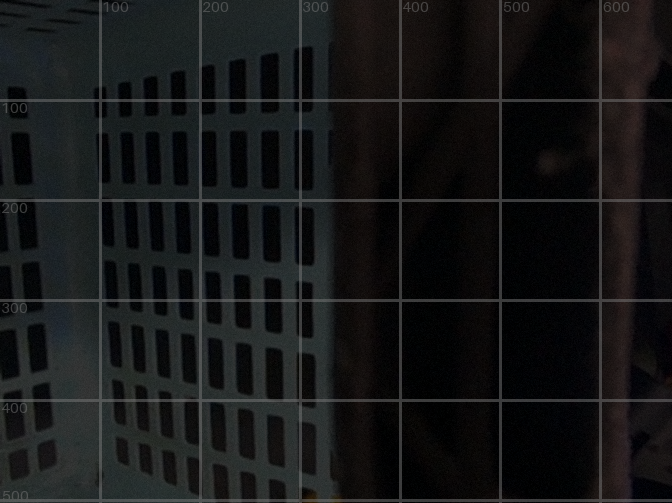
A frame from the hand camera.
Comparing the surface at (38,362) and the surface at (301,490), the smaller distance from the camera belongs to the surface at (301,490).
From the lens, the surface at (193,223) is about 30.4 centimeters away.
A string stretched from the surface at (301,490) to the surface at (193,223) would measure 11.0 centimeters.
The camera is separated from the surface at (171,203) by 30.9 centimeters.
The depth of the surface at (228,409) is 30.5 centimeters.
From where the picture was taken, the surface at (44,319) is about 34.0 centimeters away.
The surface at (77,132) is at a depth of 33.3 centimeters.
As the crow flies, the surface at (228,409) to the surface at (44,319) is 9.7 centimeters.
